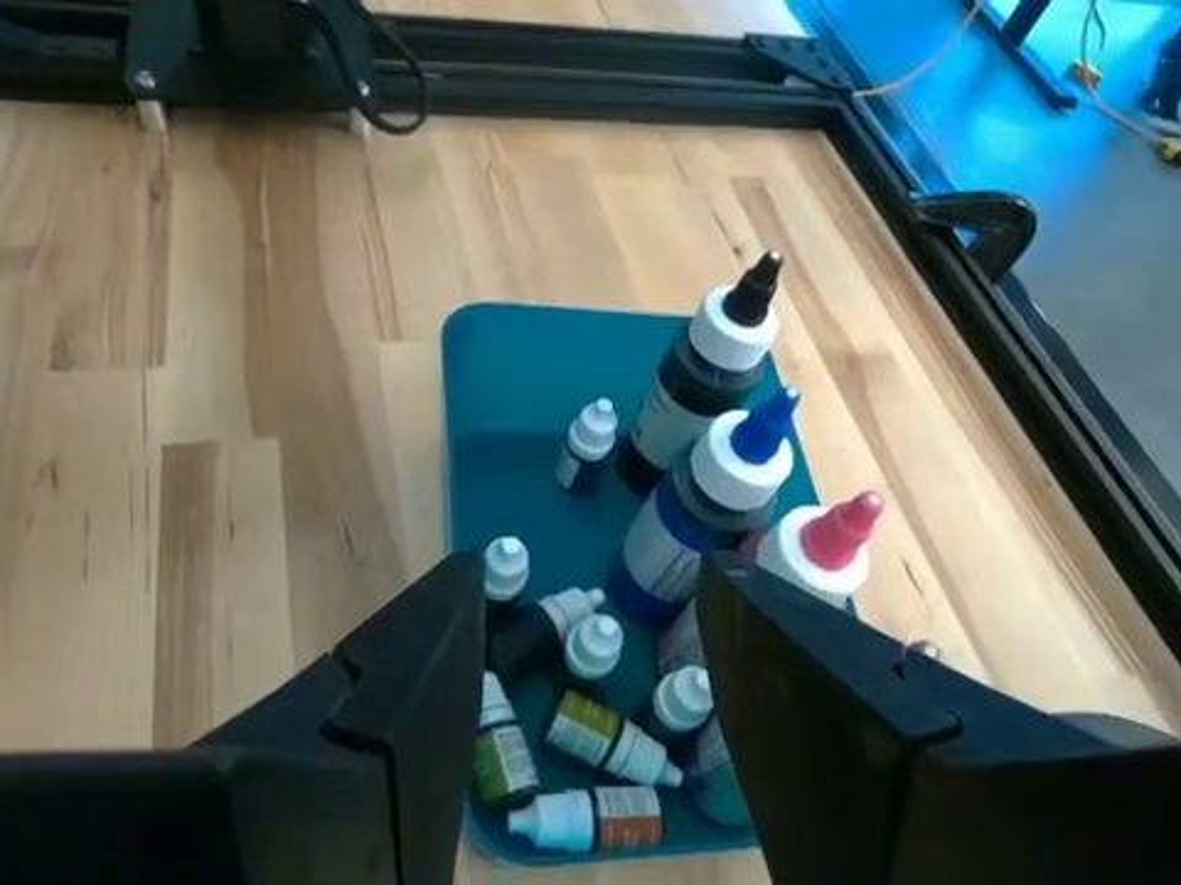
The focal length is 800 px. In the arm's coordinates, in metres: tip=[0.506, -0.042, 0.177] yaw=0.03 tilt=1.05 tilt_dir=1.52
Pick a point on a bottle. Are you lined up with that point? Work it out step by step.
Bottle: pixel (712, 367)
Going straight down, the gripper lands at: (482, 855)
Offset right in the picture ≈ 0.067 m
Offset up in the picture ≈ 0.140 m
Picture right, in the arm's axes = (cos(yaw), sin(yaw)) = (cos(0.03), sin(0.03)) = (1.000, 0.030)
Picture up, in the arm's axes = (-sin(yaw), cos(yaw)) = (-0.030, 1.000)
Move = offset right × picture right + offset up × picture up = 0.067 × (1.000, 0.030) + 0.140 × (-0.030, 1.000) = (0.063, 0.142) m
New position = tip + move = (0.506, -0.042) + (0.063, 0.142) = (0.569, 0.100) m
Length of the move = √(0.063² + 0.142²) = 0.155 m
Lined up (within 0.02 m)? 0.155 ≥ 0.02, so no
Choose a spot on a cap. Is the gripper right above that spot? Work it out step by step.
Cap: pixel (837, 532)
Going straight down, the gripper lands at: (482, 855)
Offset right in the picture ≈ 0.080 m
Offset up in the picture ≈ 0.059 m
Picture right, in the arm's axes = (cos(yaw), sin(yaw)) = (cos(0.03), sin(0.03)) = (1.000, 0.030)
Picture up, in the arm's axes = (-sin(yaw), cos(yaw)) = (-0.030, 1.000)
Move = offset right × picture right + offset up × picture up = 0.080 × (1.000, 0.030) + 0.059 × (-0.030, 1.000) = (0.078, 0.061) m
New position = tip + move = (0.506, -0.042) + (0.078, 0.061) = (0.584, 0.019) m
Length of the move = √(0.078² + 0.061²) = 0.099 m
Lined up (within 0.02 m)? 0.099 ≥ 0.02, so no
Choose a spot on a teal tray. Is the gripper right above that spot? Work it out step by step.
Teal tray: pixel (537, 360)
Going straight down, the gripper lands at: (482, 855)
Offset right in the picture ≈ 0.011 m
Offset up in the picture ≈ 0.168 m
Picture right, in the arm's axes = (cos(yaw), sin(yaw)) = (cos(0.03), sin(0.03)) = (1.000, 0.030)
Picture up, in the arm's axes = (-sin(yaw), cos(yaw)) = (-0.030, 1.000)
Move = offset right × picture right + offset up × picture up = 0.011 × (1.000, 0.030) + 0.168 × (-0.030, 1.000) = (0.006, 0.168) m
New position = tip + move = (0.506, -0.042) + (0.006, 0.168) = (0.512, 0.126) m
Length of the move = √(0.006² + 0.168²) = 0.168 m
Lined up (within 0.02 m)? 0.168 ≥ 0.02, so no
